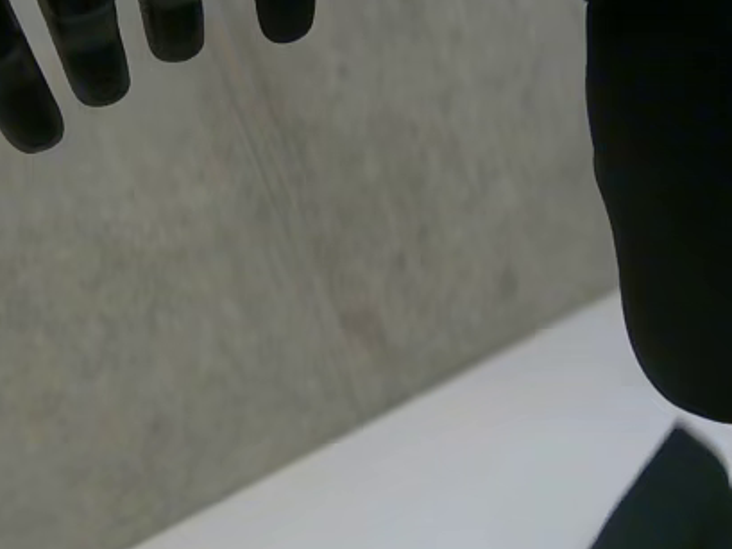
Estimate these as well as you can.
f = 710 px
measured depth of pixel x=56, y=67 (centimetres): 62.1
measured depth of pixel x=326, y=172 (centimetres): 73.0
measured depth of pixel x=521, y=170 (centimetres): 82.0
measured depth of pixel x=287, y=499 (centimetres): 67.2
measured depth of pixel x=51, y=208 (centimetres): 62.8
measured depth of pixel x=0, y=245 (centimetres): 61.4
